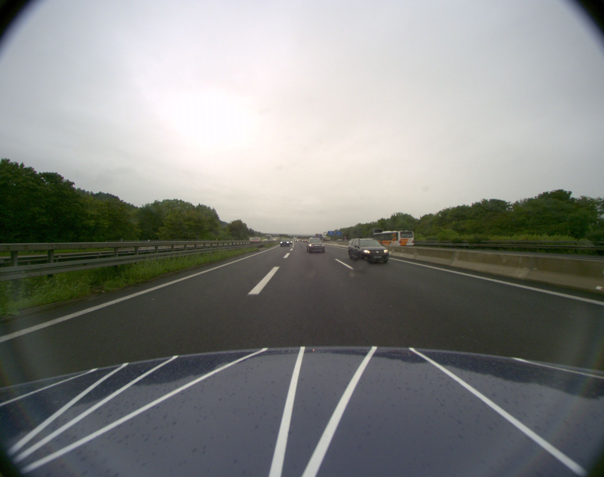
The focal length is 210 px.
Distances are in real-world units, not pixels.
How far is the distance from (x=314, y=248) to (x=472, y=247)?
2181 centimetres

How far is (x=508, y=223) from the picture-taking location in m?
48.9

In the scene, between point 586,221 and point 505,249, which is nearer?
point 505,249

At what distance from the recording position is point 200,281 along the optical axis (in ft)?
29.0

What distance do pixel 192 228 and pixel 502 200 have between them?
83.2 meters

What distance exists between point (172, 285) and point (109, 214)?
32.5m

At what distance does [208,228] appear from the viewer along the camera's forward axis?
199 feet

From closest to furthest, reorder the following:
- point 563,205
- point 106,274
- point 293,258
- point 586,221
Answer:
point 106,274 → point 293,258 → point 586,221 → point 563,205

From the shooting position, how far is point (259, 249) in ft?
105

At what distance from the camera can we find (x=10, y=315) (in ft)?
15.3

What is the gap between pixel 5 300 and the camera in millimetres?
4893

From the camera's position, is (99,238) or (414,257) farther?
(99,238)

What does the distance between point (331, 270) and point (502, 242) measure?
26.4 m

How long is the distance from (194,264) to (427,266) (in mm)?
13524

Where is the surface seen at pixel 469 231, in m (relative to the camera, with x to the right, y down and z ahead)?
(43.52, -2.50, 55.47)

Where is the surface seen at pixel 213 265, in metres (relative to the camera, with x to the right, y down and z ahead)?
(-6.24, 1.68, 14.71)

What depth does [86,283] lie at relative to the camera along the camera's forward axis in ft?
23.7

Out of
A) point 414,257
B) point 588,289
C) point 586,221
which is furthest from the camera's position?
point 586,221

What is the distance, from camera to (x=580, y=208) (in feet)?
138

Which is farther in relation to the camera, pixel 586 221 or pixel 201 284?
pixel 586 221

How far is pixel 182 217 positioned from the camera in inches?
2120

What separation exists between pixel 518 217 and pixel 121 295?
67.6 metres

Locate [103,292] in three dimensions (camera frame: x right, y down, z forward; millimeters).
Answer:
(-6745, 1736, 7161)
